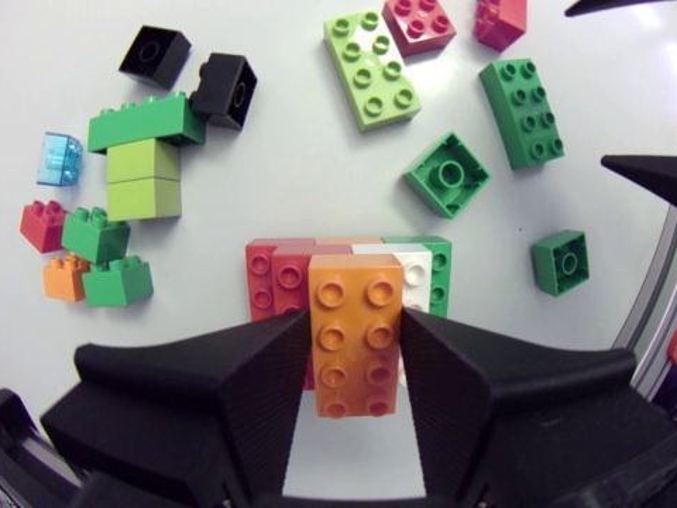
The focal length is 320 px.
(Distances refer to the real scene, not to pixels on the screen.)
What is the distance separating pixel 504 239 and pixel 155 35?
0.779 feet

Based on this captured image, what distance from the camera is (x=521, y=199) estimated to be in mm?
169

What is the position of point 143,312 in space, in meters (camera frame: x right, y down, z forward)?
(-0.121, 0.038, 0.171)

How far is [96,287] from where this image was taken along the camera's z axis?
0.449 feet

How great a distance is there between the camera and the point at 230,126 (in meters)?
0.151

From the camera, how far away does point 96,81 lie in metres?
0.147

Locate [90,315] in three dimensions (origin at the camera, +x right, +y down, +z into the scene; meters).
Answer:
(-0.171, 0.046, 0.170)

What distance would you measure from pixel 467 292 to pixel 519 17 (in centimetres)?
16.7

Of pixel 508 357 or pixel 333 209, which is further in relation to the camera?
pixel 333 209

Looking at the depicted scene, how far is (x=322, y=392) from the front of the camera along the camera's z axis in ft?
0.376

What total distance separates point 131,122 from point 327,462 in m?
0.239

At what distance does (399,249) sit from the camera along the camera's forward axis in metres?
0.131

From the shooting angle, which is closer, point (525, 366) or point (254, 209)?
point (525, 366)

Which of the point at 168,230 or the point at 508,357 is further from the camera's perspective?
the point at 168,230

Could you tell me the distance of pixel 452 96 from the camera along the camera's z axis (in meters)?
0.159

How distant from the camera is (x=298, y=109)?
0.158 meters

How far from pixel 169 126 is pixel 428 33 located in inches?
5.50

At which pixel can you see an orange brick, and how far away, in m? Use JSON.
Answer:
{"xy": [356, 332], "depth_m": 0.109}
